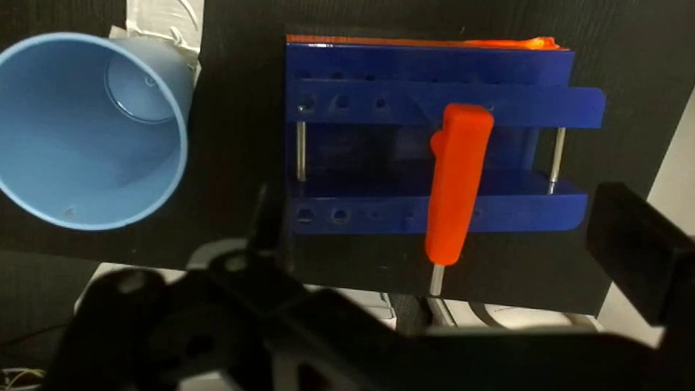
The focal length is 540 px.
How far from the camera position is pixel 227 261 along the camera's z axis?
113 millimetres

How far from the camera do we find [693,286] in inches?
3.85

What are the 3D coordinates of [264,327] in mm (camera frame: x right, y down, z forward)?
(-15, 24, 97)

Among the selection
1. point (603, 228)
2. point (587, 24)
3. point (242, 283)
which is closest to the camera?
point (242, 283)

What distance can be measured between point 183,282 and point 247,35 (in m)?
0.289

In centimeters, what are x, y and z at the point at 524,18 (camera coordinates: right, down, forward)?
(12.7, -12.8, 38.8)

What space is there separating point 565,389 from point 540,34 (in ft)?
1.181

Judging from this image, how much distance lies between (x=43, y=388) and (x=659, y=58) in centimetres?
45.6

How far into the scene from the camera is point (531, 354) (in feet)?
0.294

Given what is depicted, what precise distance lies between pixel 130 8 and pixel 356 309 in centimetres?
33.1

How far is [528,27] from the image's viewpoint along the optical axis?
0.390 metres

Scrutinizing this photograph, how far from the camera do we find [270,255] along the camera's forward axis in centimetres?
12.2

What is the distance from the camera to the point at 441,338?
9.2 centimetres

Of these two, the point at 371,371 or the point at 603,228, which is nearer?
the point at 371,371

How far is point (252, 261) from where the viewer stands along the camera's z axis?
4.48 inches

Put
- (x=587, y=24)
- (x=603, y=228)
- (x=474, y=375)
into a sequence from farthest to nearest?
(x=587, y=24) → (x=603, y=228) → (x=474, y=375)

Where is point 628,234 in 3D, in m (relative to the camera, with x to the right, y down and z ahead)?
(0.072, 0.010, 0.140)

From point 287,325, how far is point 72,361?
33 millimetres

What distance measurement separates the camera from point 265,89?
38.6 cm

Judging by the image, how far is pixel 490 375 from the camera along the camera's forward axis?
0.078 m

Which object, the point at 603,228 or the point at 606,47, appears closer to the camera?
the point at 603,228

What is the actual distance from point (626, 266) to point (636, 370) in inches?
2.78

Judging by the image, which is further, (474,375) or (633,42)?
(633,42)
